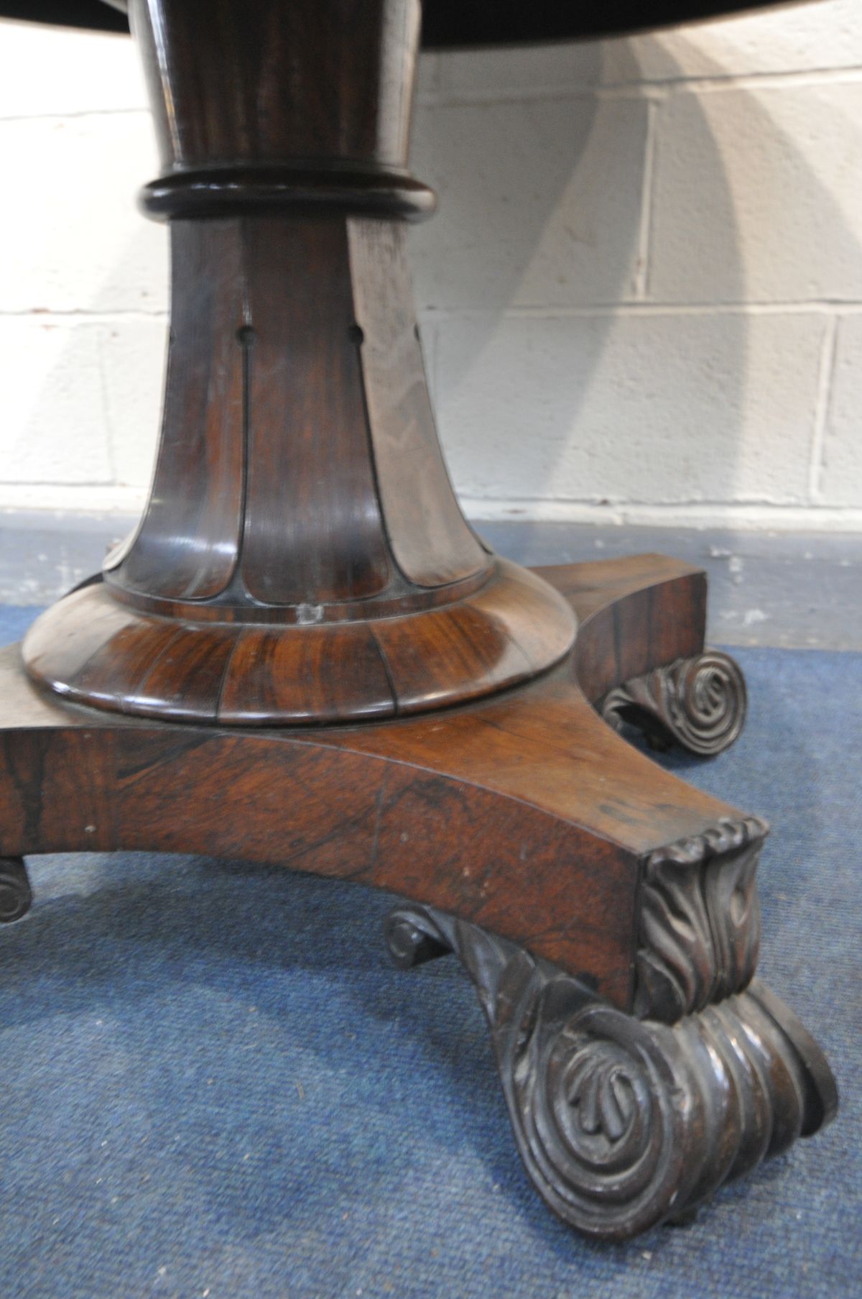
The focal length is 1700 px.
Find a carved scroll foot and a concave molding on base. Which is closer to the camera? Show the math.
Carved scroll foot: at (628, 1083), depth ≈ 76.0 cm
Concave molding on base: at (296, 658), depth ≈ 88.2 cm
Depths: 76.0 < 88.2
Closer: carved scroll foot
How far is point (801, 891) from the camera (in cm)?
101.7
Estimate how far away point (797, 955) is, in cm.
95.3
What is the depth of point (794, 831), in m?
1.096
